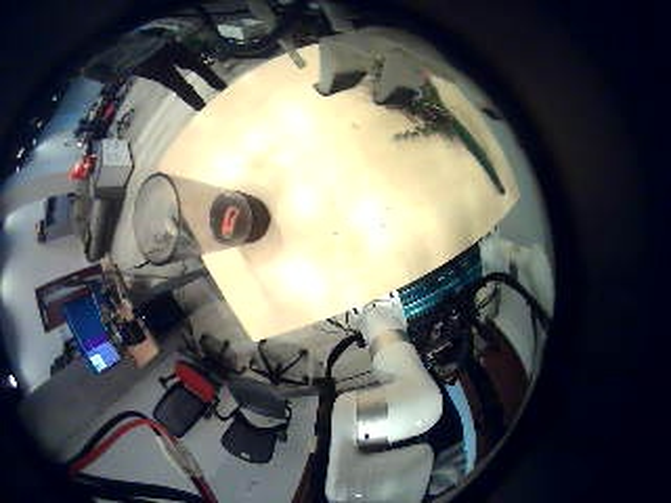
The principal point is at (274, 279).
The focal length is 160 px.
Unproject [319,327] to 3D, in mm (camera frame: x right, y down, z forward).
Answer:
(384, 413, 1244)

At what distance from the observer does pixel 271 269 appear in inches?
15.93

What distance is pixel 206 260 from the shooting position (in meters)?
0.471

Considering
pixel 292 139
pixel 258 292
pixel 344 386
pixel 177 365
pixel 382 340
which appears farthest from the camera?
pixel 344 386

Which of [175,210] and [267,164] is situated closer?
[175,210]

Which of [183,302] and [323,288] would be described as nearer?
[323,288]

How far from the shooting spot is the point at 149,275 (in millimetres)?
1793

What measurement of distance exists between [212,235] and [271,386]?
1.104 metres

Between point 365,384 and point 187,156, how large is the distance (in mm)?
2269

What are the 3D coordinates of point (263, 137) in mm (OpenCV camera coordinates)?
(-26, -352, 304)

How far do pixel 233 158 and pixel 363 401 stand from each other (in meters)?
0.576

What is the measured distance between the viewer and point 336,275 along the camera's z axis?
13.90 inches

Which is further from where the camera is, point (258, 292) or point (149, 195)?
point (258, 292)

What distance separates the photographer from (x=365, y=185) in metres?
0.272

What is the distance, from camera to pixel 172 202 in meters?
0.203

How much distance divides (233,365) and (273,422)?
2.744 feet

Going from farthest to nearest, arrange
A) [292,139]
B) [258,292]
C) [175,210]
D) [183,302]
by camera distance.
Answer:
1. [183,302]
2. [258,292]
3. [292,139]
4. [175,210]

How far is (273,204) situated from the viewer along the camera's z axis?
353 millimetres

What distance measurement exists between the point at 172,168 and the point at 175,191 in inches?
18.83

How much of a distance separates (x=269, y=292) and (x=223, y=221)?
0.830 feet

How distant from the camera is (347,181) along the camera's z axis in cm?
28.3

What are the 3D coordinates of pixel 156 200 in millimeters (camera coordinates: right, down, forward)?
(-173, -116, 181)

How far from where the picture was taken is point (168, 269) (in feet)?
5.651
